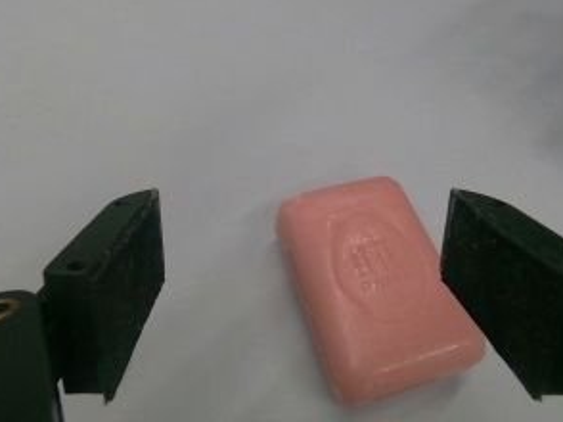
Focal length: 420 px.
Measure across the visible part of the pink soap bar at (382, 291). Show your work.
Real size ≈ 7.3 cm
Opposite edges: (344, 185), (415, 384)
Size in the image = √((415 - 344)² + (384 - 185)²) = 211 px
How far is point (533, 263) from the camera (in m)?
0.071
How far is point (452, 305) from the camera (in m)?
0.137
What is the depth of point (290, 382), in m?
0.149
